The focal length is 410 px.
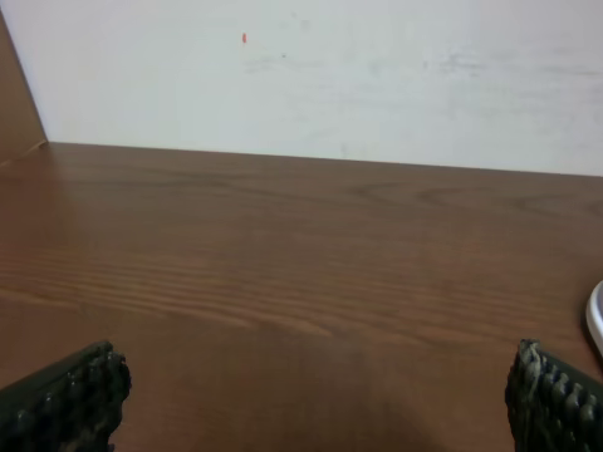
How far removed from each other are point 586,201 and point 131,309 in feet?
1.74

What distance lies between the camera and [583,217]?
45.9cm

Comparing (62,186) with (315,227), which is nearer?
(315,227)

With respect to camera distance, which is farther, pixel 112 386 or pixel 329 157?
pixel 329 157

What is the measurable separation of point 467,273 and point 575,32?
1.141 feet

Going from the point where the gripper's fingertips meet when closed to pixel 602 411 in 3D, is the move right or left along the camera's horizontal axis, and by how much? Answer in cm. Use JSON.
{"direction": "right", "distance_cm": 4.6}

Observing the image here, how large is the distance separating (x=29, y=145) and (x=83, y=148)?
0.08 m

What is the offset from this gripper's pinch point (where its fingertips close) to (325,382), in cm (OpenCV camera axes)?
(1.3, 7.4, 18.4)

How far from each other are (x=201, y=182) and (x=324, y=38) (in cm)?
25.2

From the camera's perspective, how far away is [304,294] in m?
0.36

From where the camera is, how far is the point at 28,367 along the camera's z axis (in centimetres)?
29.9

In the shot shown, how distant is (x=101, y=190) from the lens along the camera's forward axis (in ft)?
1.78

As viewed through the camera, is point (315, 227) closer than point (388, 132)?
Yes

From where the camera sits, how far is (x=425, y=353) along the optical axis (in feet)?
0.97

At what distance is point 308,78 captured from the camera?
1.861ft

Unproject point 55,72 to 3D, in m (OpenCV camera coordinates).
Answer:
(-0.373, -0.234, 0.635)

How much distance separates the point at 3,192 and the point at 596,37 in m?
0.77

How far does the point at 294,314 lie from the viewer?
336mm

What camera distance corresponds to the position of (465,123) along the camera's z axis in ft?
1.82

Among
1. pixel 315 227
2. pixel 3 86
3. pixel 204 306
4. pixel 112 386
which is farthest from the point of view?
pixel 3 86

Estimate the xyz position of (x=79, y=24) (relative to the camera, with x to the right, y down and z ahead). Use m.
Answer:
(-0.315, -0.287, 0.592)

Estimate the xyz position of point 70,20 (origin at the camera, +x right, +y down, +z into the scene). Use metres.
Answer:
(-0.327, -0.292, 0.591)

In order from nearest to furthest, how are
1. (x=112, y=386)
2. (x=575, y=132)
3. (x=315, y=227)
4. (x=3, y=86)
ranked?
1. (x=112, y=386)
2. (x=315, y=227)
3. (x=575, y=132)
4. (x=3, y=86)

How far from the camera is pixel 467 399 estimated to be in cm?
26.3

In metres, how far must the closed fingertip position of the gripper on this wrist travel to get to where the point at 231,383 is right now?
0.21

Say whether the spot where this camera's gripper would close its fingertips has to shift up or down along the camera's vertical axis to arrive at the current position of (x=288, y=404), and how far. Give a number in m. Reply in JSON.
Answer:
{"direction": "down", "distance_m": 0.083}

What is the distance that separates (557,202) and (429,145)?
18.4 cm
